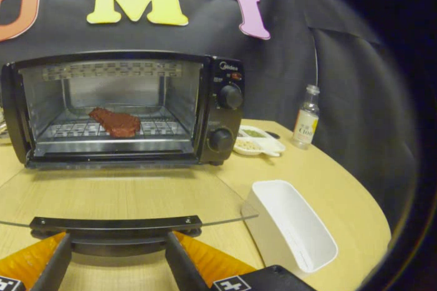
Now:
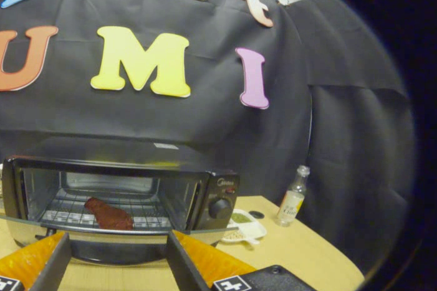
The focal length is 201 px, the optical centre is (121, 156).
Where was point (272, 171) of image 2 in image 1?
[283, 99]
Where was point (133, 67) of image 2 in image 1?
[127, 3]
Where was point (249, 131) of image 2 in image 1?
[253, 60]
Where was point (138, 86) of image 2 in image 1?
[134, 18]
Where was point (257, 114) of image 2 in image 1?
[261, 45]
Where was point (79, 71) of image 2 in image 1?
[74, 11]
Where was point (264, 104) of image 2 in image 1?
[265, 35]
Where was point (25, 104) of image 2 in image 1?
[25, 48]
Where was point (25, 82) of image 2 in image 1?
[22, 29]
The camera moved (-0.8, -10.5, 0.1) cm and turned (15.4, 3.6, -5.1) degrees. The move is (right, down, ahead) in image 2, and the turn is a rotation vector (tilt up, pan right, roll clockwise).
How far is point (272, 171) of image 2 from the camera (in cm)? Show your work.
In image 1: (283, 99)
Lens distortion: too large to triangulate
Depth ≈ 74.5 cm
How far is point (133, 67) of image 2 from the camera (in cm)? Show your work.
In image 1: (127, 3)
Lens distortion: too large to triangulate
Depth ≈ 65.8 cm
